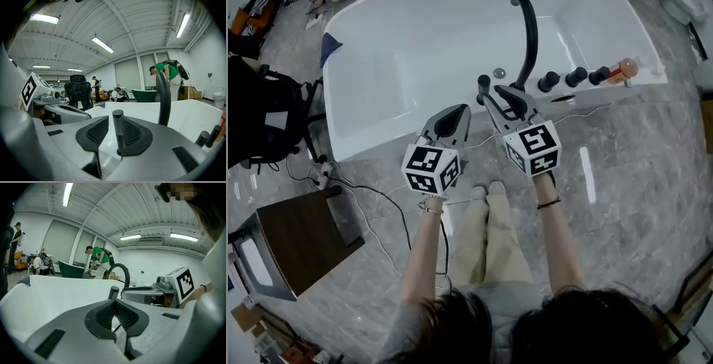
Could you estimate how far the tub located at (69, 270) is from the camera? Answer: 1.86 meters
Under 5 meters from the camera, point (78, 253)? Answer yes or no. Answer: Yes
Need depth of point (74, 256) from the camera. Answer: 2.36 meters
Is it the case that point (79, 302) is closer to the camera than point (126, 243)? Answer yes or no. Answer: Yes
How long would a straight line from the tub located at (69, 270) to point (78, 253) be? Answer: 1.18 meters
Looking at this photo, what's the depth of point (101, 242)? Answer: 3.34 meters
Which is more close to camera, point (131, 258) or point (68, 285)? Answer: Point (68, 285)
